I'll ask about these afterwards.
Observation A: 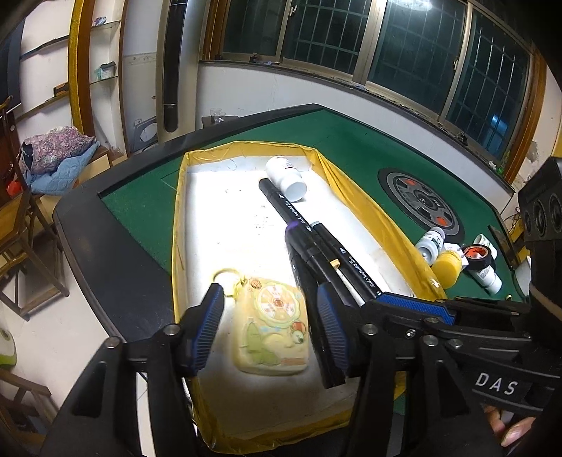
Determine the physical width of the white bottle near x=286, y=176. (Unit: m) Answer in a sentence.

The estimated width of the white bottle near x=286, y=176 is 0.033 m.

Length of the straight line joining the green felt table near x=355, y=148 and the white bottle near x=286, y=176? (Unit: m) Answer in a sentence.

The actual distance between the green felt table near x=355, y=148 and the white bottle near x=286, y=176 is close to 0.330 m.

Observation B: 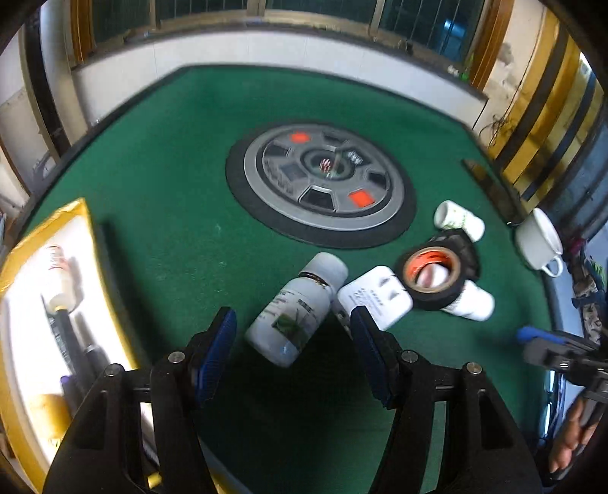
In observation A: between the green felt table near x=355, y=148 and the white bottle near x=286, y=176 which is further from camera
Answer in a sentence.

Of the green felt table near x=355, y=148 and the white bottle near x=286, y=176, the more distant from the viewpoint is the green felt table.

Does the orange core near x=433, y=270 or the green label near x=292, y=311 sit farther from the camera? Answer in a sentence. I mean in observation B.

Of the pair the orange core near x=433, y=270 and the green label near x=292, y=311, the one farther out is the orange core.

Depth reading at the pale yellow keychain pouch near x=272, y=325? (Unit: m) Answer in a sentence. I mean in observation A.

From the lens, the pale yellow keychain pouch near x=272, y=325 is about 0.128 m away.

